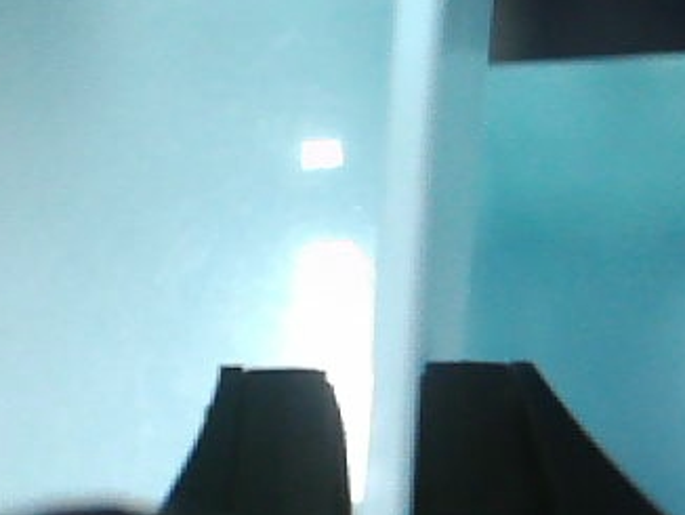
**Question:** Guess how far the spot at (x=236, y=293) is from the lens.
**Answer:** 20cm

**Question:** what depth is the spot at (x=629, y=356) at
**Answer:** 39cm

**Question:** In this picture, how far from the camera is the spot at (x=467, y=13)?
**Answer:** 17cm

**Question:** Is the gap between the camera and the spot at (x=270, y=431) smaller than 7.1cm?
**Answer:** No

